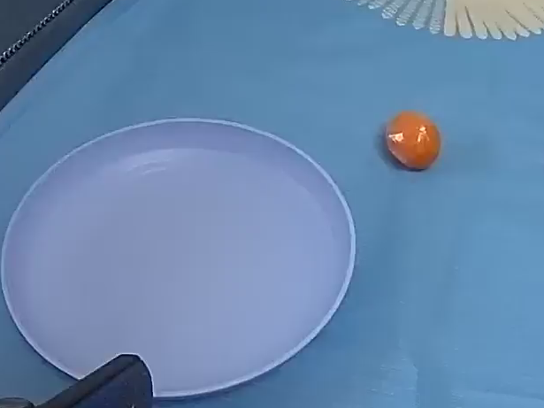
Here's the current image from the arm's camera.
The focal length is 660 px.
If only the right half of the picture were kept, would the smooth orange fruit located at column 415, row 142 be cropped out? no
Suppose the arm on whichever side of the frame is closer handles the smooth orange fruit located at column 415, row 142. Is that the right-side arm? yes
